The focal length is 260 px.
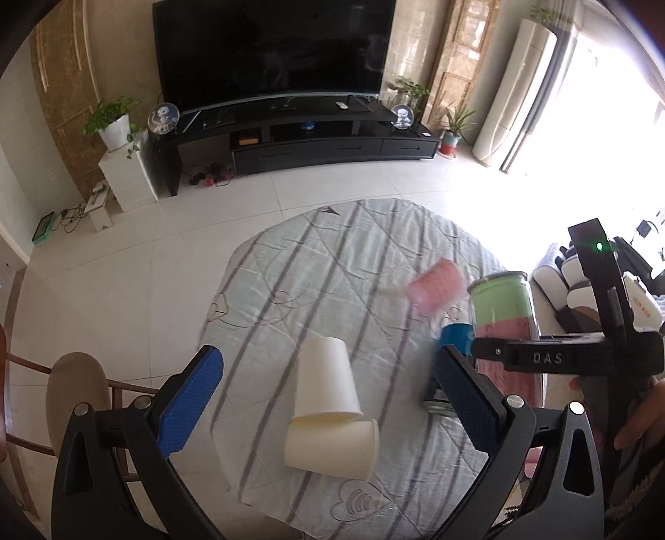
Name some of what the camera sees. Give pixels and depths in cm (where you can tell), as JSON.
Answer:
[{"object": "blue can", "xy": [456, 341]}, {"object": "chair", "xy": [79, 399]}, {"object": "sofa", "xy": [582, 283]}, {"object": "pink cup", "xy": [437, 291], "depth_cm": 32.1}, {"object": "round table", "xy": [291, 270], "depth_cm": 37.3}, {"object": "TV cabinet", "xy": [316, 133], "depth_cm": 152.3}]

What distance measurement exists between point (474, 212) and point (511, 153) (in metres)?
1.233

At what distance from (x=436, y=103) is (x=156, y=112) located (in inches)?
84.37

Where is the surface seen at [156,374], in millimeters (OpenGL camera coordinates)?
(-744, -442, -872)

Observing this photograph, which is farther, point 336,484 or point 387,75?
point 387,75

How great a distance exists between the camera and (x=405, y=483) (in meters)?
0.225

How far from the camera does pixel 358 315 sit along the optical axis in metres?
0.347

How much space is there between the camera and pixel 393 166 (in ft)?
5.921

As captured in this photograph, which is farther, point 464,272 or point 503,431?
point 464,272

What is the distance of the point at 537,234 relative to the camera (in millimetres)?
1646

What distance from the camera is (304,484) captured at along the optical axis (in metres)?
0.220

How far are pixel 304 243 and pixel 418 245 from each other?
0.643 ft

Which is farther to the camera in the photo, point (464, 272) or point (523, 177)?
point (523, 177)

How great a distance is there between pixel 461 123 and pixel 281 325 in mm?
2487

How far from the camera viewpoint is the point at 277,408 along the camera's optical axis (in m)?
0.270

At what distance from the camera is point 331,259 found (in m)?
0.391

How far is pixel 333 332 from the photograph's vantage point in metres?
0.330

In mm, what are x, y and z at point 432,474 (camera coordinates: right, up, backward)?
(135, -257, -230)
